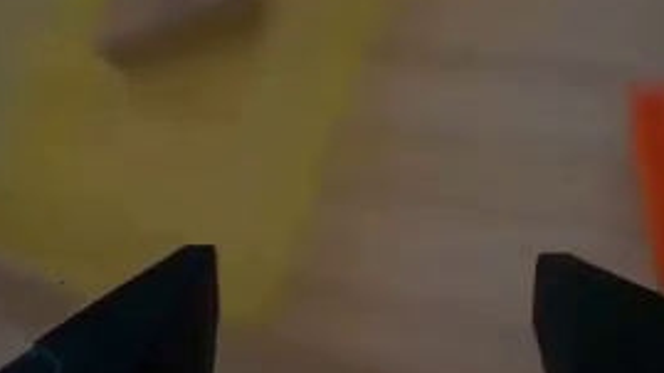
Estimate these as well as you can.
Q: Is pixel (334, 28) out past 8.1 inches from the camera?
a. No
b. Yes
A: b
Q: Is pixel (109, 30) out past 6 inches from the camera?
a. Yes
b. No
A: a
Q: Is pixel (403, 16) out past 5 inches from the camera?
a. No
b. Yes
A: b
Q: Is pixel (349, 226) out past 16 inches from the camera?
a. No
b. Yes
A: a
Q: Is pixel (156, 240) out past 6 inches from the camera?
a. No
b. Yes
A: b
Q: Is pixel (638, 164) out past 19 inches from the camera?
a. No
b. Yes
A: a
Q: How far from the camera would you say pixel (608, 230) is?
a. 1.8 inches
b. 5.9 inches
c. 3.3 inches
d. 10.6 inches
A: d
